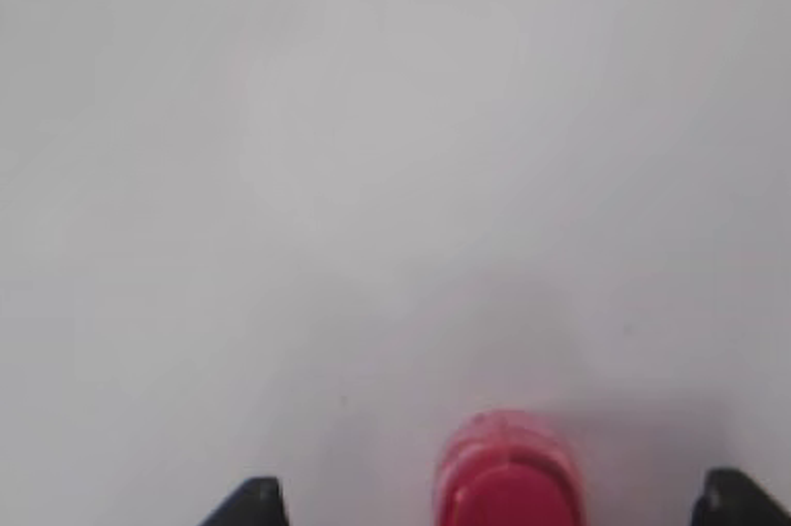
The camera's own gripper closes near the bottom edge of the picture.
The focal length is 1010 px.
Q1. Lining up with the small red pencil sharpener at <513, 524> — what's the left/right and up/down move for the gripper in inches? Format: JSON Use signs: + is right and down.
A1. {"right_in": 0.1, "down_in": 0.2}

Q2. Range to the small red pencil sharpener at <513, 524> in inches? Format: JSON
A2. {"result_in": 4.9}

